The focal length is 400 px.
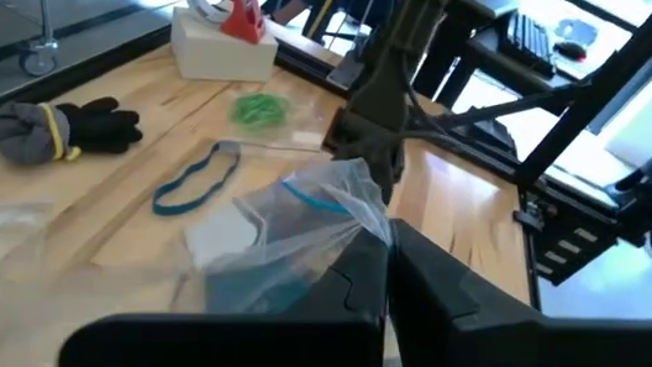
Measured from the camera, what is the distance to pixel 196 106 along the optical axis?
641 millimetres

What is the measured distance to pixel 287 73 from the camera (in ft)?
2.646

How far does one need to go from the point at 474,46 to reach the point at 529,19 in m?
0.399

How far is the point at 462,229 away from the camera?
2.098 ft

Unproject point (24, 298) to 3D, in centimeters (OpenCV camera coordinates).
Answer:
(-27.1, 10.3, 37.0)

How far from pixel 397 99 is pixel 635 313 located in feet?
5.956

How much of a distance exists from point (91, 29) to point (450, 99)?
2042 millimetres

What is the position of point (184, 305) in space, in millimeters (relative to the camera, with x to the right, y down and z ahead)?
(-143, 124, 412)

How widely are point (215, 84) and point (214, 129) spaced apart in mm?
123

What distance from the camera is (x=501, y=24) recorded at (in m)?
1.221

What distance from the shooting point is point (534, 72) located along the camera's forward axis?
1.097m

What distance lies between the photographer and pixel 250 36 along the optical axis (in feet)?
2.207

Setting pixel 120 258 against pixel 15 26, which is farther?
pixel 15 26

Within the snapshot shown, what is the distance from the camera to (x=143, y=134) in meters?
0.562

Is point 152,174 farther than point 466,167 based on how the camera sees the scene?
No

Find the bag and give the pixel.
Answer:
(358, 213)

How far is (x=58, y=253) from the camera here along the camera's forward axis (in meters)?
0.408

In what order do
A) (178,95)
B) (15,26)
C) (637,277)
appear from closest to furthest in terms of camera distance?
(178,95) < (637,277) < (15,26)
